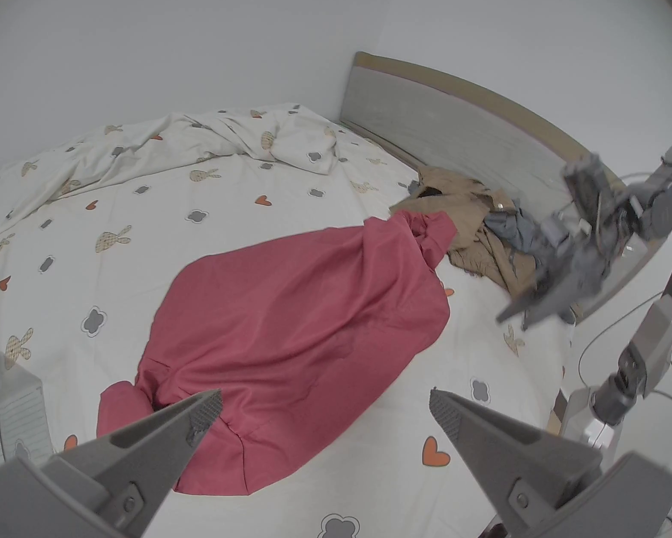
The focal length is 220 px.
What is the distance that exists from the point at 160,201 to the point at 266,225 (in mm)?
261

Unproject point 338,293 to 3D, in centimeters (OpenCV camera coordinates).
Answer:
(0.4, 2.9, 27.2)

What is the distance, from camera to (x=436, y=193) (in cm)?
55.9

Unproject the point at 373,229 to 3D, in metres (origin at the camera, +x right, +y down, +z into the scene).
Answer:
(0.057, -0.060, 0.338)

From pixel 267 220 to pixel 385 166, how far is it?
0.587m

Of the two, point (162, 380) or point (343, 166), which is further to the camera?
point (343, 166)

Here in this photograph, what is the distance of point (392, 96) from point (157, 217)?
1.056 meters

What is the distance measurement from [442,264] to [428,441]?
13.97 inches

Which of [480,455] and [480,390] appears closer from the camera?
[480,455]

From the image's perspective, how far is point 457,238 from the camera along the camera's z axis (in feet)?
1.560

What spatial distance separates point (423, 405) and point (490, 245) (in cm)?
50.5

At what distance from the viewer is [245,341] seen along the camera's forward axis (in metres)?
0.204

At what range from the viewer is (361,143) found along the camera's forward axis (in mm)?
962

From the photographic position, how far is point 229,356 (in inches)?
7.64

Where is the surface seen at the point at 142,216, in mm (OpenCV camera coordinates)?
(-398, -116, 360)

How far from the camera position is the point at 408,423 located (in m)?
0.238

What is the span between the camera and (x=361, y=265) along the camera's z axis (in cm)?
30.5

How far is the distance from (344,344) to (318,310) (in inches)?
2.04

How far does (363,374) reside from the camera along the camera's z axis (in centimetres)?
24.6

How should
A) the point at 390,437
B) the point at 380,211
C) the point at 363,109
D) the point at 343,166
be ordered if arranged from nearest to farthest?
the point at 390,437 < the point at 380,211 < the point at 343,166 < the point at 363,109

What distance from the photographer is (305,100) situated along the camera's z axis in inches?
39.17

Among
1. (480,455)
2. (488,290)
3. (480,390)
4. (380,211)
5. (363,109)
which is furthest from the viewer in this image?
(363,109)

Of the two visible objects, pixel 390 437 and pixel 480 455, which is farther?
pixel 390 437
